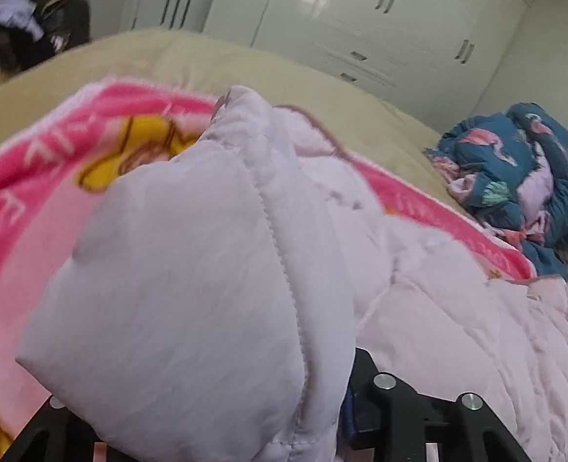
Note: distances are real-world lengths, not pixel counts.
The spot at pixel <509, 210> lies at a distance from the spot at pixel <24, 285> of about 99.3 cm.
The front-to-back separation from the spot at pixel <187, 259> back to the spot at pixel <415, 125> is 124.5 cm.
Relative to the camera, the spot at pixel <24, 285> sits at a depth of 16.9 cm.
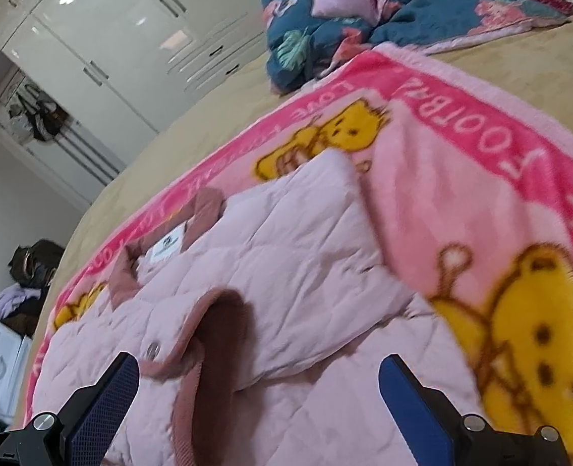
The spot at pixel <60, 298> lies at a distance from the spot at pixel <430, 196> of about 92.7 cm.
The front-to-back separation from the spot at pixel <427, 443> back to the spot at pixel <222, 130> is 76.1 cm.
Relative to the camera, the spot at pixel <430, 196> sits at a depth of 25.9 cm.
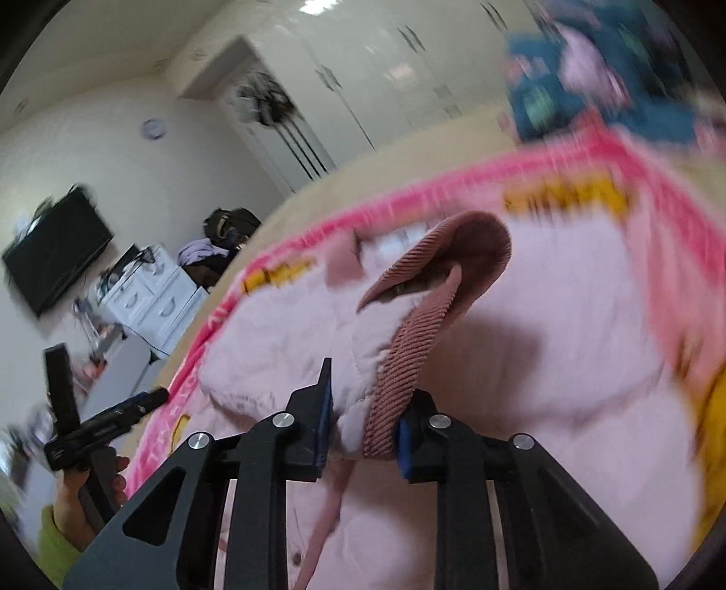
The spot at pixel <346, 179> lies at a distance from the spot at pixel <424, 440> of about 120.2 cm.
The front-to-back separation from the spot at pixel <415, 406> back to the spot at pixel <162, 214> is 167.3 cm.
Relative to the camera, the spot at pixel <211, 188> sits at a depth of 229.8 cm.
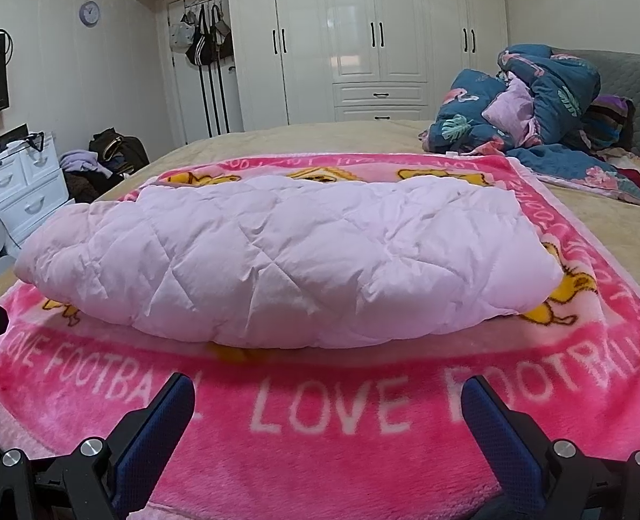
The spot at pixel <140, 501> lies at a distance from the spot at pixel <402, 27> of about 303.7 cm.
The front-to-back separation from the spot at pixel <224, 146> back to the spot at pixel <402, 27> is 77.0 cm.
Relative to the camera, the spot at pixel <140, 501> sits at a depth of 6.0 cm.
